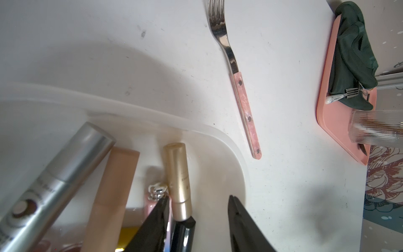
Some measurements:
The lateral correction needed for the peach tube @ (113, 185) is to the left.
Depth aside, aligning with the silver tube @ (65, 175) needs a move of 8.3 centimetres to the left and 2.1 centimetres up.
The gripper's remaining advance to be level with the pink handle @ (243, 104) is 10.7 centimetres.
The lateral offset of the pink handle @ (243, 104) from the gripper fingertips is 5.7 centimetres to the right.
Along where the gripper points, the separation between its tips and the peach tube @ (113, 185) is 0.7 centimetres.
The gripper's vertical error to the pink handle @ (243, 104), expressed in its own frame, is 2.7 centimetres up.
